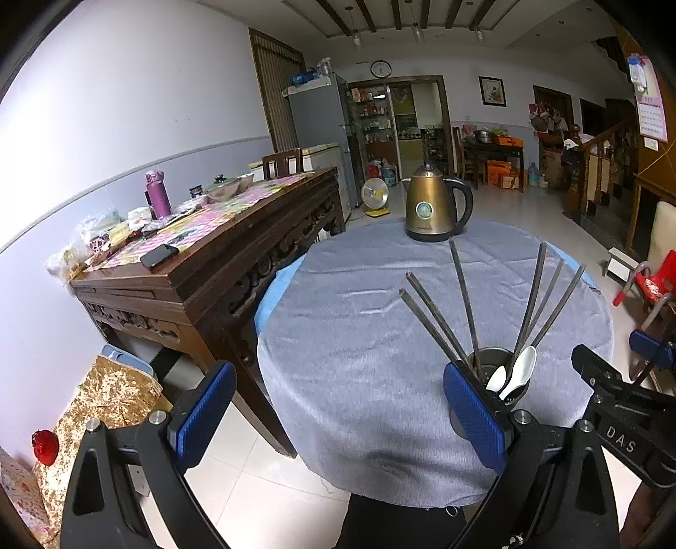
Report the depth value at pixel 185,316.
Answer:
roughly 40.1 cm
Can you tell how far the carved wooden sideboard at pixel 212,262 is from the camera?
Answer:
roughly 46.3 cm
